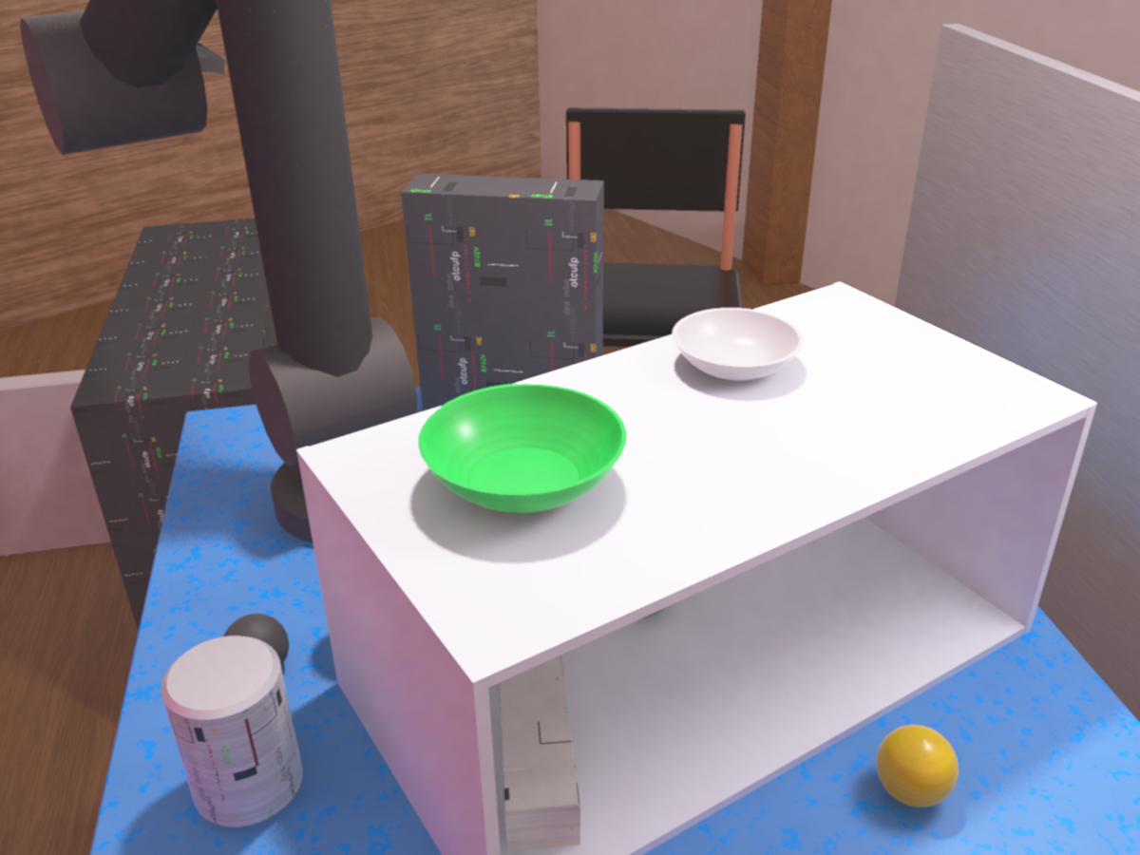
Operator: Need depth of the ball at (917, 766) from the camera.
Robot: Roughly 68.4 centimetres.
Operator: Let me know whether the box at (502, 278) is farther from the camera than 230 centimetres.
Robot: Nope.
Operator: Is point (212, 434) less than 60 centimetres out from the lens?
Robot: Nope.
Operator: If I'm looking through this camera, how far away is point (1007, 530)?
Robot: Roughly 83.5 centimetres.
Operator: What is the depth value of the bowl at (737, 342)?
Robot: Roughly 81.8 centimetres.
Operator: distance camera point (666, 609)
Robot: Roughly 87.1 centimetres.
